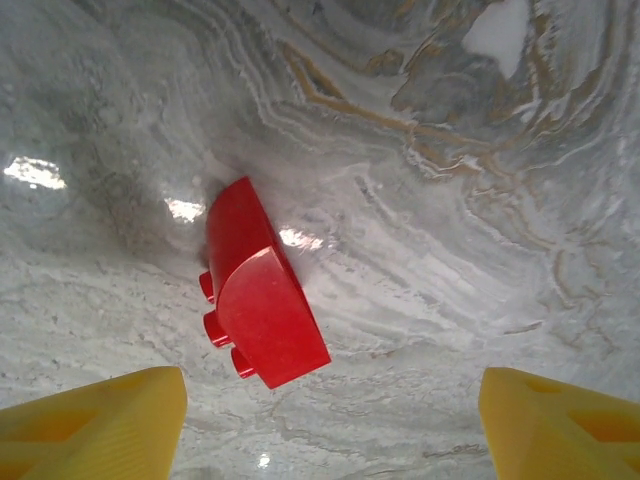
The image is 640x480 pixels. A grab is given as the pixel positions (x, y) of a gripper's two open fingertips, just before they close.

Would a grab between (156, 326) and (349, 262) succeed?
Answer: Yes

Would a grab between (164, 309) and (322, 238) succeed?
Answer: Yes

